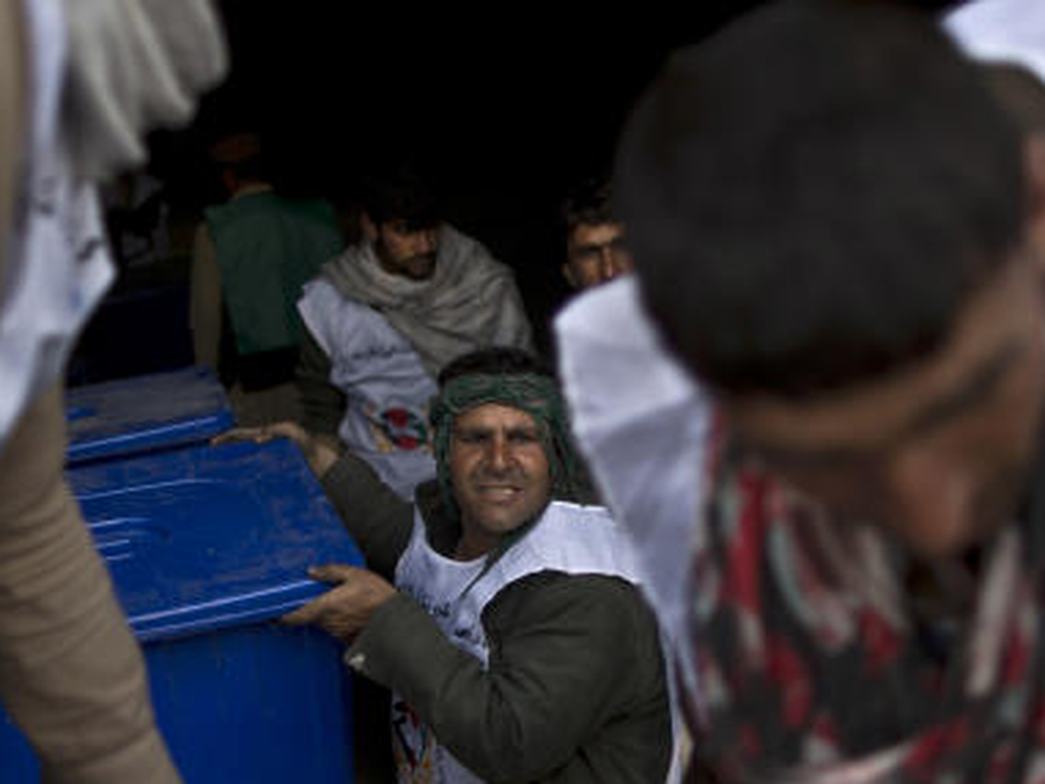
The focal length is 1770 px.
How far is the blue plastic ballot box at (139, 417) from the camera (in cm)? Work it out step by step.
Edges: (66, 428), (228, 400)
Real span ≈ 30.7 cm
Apparent span = √((228 - 66)² + (428 - 400)²) = 164 px
Distance = focal length × real span / apparent span = 1770 × 30.7 / 164 = 331.3 cm
